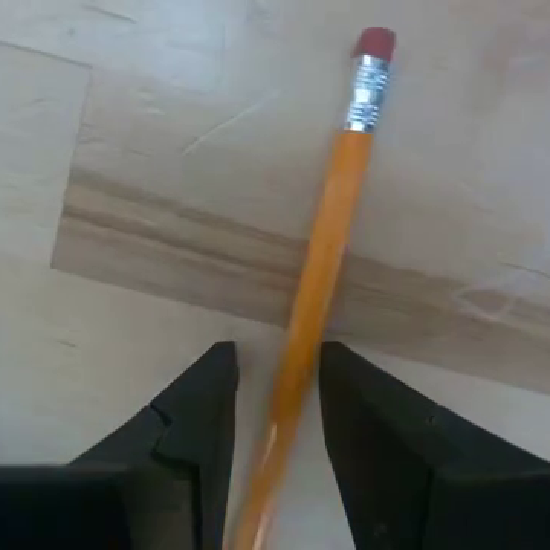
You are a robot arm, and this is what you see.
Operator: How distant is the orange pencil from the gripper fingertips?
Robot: Around 6.6 cm, I'd say.
